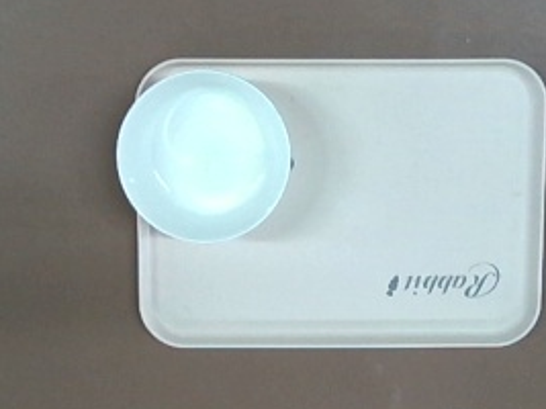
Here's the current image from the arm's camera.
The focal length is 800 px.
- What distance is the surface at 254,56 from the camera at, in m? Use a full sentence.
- The distance from the camera to the surface at 254,56 is 0.582 metres.
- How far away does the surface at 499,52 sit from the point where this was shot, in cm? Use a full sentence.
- The distance between the lens and the surface at 499,52 is 58.4 centimetres.
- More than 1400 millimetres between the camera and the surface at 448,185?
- no
